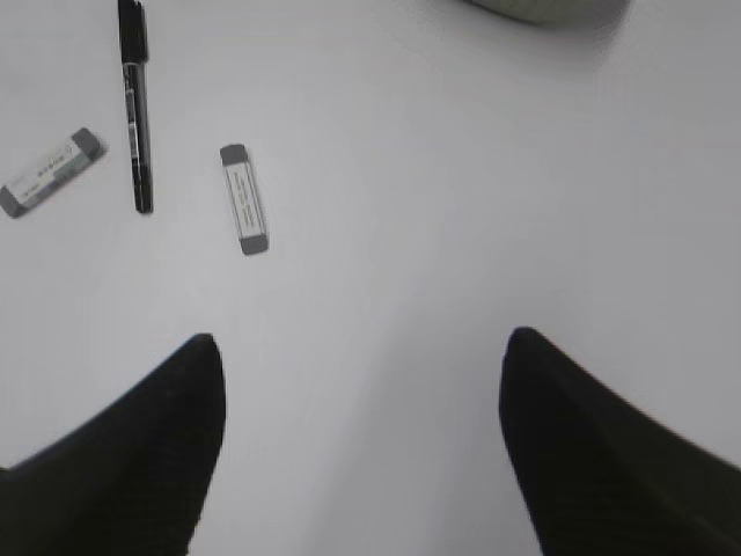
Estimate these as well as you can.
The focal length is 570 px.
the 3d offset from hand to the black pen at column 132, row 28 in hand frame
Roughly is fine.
14 centimeters left / 6 centimeters up / 28 centimeters forward

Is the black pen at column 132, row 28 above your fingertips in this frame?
yes

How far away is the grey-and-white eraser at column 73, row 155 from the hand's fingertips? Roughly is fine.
28 centimeters

